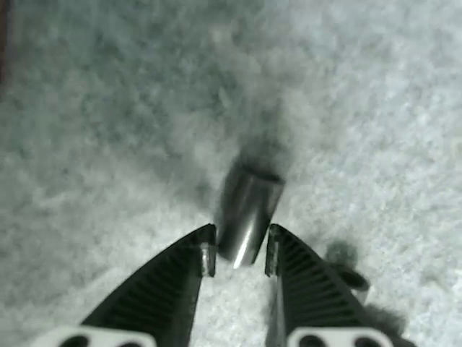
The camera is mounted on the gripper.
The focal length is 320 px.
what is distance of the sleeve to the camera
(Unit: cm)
12.0 cm

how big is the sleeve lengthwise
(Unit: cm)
3.8 cm

